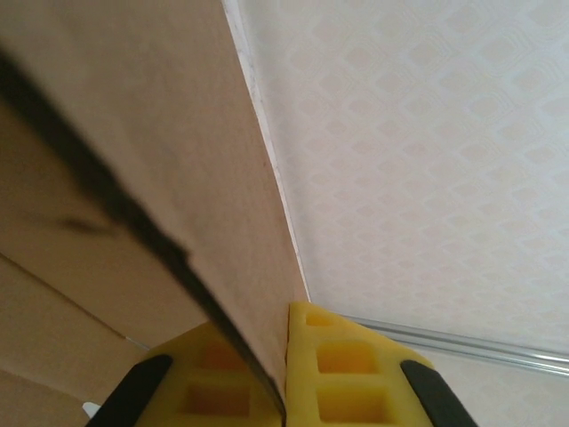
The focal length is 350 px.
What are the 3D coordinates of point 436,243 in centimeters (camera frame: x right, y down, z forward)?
(25.5, 5.2, 57.8)

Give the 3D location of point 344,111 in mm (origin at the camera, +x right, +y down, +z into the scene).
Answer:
(81, -133, 460)

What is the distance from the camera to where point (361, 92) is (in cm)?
43.4

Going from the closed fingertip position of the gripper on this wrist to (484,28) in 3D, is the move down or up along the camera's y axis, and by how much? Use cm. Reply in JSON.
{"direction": "up", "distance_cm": 21.3}

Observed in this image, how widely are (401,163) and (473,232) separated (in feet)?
0.557

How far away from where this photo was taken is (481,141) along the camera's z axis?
42.8 cm

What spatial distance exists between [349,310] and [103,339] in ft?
2.181

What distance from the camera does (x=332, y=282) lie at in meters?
0.766

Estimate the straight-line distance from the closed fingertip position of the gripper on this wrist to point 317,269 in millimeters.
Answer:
665

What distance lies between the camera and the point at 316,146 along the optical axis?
51.6 cm

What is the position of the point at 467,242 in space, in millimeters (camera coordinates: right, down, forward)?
(294, 49, 553)

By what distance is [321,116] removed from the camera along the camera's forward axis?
0.478 m

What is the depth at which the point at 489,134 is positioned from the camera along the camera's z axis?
41.8 centimetres

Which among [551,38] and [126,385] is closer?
[126,385]

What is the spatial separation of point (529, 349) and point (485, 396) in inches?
5.24

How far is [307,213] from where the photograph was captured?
62.9 centimetres

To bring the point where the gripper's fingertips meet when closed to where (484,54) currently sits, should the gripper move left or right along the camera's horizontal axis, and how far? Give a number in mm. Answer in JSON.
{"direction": "right", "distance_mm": 210}

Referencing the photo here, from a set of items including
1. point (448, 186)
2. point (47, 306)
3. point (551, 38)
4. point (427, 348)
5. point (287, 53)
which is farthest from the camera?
point (427, 348)

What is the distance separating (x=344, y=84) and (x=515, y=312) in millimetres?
536

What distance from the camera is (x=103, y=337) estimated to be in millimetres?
245

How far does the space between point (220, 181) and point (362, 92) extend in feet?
1.340

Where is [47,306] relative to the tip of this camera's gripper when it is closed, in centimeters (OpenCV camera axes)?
(-14.4, 2.8, 11.3)

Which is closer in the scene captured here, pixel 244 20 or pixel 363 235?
pixel 244 20

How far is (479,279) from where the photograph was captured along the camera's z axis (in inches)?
23.90

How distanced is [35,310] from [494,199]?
0.525 meters

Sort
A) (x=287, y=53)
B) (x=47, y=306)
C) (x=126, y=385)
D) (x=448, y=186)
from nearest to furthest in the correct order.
(x=126, y=385) < (x=47, y=306) < (x=287, y=53) < (x=448, y=186)
